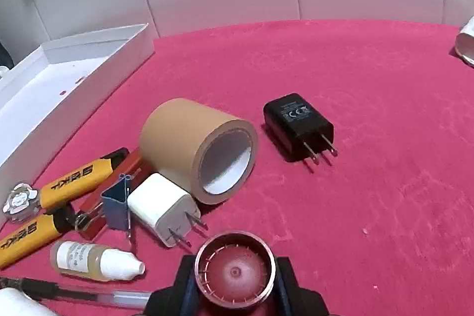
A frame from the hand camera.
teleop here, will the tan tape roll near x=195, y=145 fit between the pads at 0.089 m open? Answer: Yes
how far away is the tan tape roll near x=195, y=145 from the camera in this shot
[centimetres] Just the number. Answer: 14.4
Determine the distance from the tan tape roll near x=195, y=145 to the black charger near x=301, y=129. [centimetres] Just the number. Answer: 6.6
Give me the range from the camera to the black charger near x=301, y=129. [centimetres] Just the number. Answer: 17.5
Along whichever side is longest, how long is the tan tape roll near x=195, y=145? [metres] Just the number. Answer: 0.066
